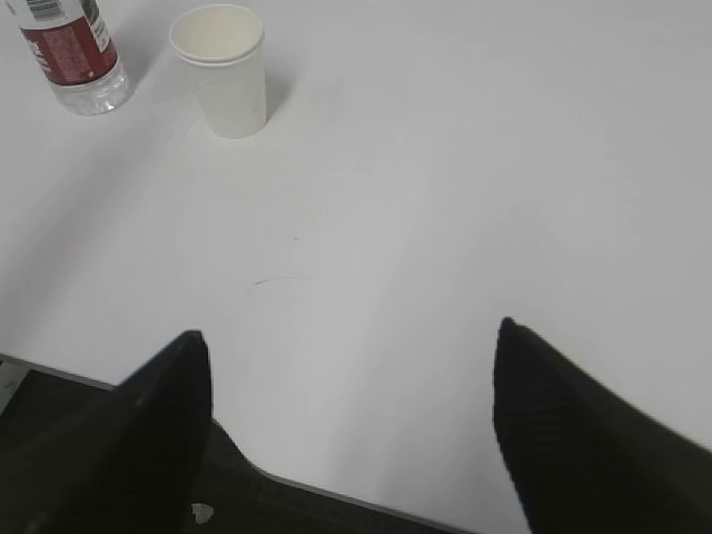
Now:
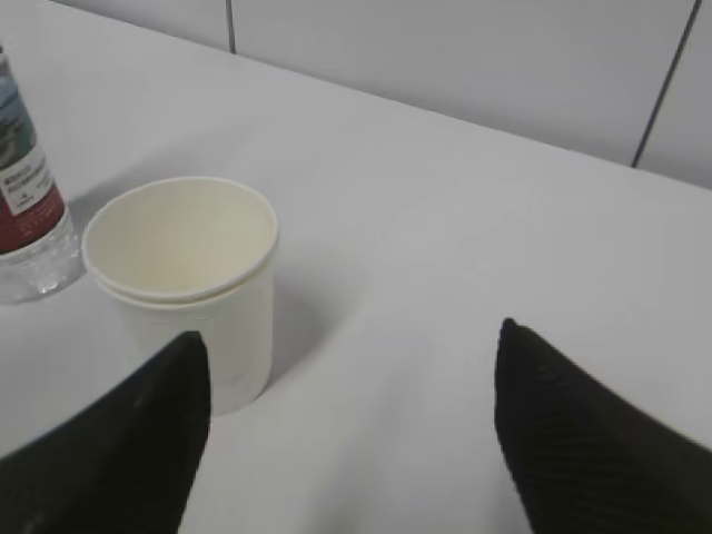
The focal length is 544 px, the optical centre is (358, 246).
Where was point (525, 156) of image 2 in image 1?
out of view
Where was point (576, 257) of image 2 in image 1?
[416, 29]
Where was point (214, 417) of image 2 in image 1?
[246, 137]
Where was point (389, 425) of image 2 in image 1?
[333, 124]
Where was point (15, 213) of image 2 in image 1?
[100, 50]
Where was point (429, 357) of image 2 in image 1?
[345, 93]
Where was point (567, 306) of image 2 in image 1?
[413, 55]
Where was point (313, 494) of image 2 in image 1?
[306, 154]
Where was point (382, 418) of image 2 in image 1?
[328, 122]
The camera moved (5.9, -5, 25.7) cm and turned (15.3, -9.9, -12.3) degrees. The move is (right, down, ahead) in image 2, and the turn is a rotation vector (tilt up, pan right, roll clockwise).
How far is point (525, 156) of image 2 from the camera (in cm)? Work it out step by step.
Match in image 1: out of view, so can't triangulate
Depth: about 44.0 cm
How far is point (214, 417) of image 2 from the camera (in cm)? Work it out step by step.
Match in image 1: (246, 137)
Lens distortion: small
With the camera's turn undone = (246, 137) rotated by (-15.3, 9.9, 12.3) degrees = (352, 273)
Shift in y = 273 - 417 = -144 px
Pixels from centre = 273 - 246 = 27 px
Depth = (focal length * move down - pixels from centre * move ahead) / shift = (544 * (-5) - 27 * 25.7) / (-144) = (-2720 - 693.9) / (-144) = -3413.9 / (-144) = 23.7 cm
